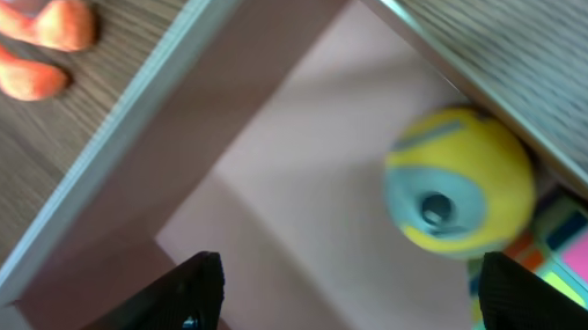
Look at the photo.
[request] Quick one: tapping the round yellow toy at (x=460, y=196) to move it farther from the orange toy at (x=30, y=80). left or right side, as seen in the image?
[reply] left
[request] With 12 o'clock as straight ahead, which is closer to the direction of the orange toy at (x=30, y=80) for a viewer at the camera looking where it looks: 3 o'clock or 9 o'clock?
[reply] 9 o'clock
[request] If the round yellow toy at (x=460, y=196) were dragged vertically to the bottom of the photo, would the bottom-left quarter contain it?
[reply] no
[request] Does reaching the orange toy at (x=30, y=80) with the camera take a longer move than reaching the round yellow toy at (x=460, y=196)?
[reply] yes
